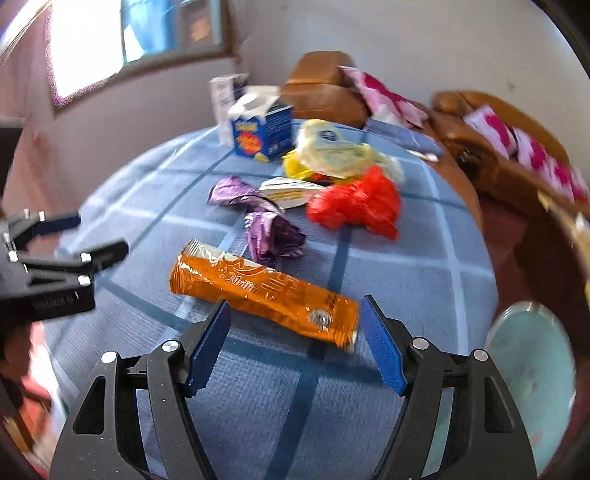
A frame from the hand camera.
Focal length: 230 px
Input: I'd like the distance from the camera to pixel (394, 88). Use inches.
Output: 69.4 in
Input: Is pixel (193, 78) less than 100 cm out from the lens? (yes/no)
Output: no
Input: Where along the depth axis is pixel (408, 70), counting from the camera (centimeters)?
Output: 156.8 cm
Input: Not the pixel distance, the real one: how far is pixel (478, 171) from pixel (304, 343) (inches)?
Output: 71.8 in
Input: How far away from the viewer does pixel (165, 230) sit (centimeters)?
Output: 22.2 cm
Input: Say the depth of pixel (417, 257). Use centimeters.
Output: 17.9 cm
